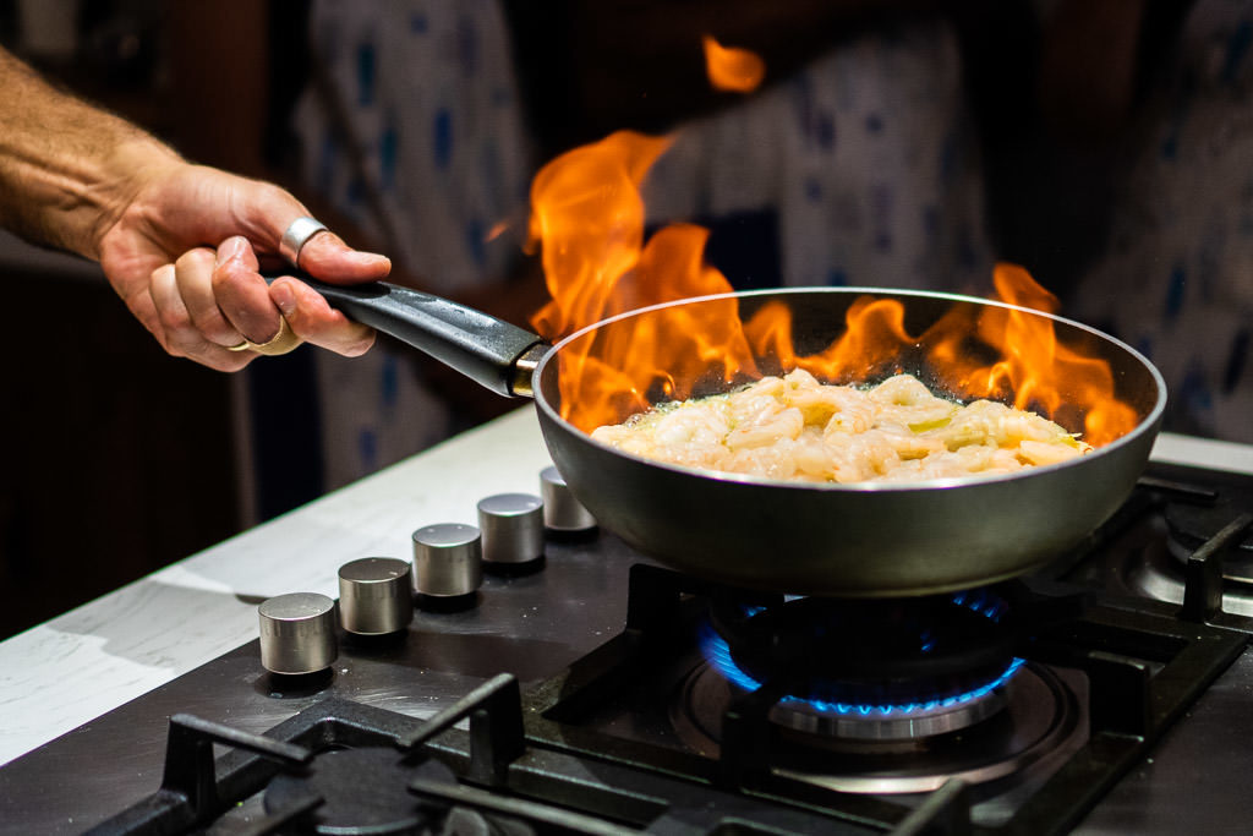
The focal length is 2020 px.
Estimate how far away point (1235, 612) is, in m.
1.039
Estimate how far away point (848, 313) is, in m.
1.088
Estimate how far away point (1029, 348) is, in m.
1.050
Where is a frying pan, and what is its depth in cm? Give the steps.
Location: (787, 511)
Endpoints: (311, 284), (1106, 517)
Size in the image = sqrt((1106 - 311)**2 + (517 - 284)**2) = 828 px
Real size ~ 34.7 cm
Distance = focal length * real size / size in the image = 2020 * 34.7 / 828 = 84.7 cm
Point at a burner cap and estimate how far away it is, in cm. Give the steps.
Location: (874, 648)
Endpoints: (728, 648), (1011, 648)
Size in the image = 1011 - 728 = 283 px
Real size ~ 12.6 cm
Distance = focal length * real size / size in the image = 2020 * 12.6 / 283 = 89.9 cm
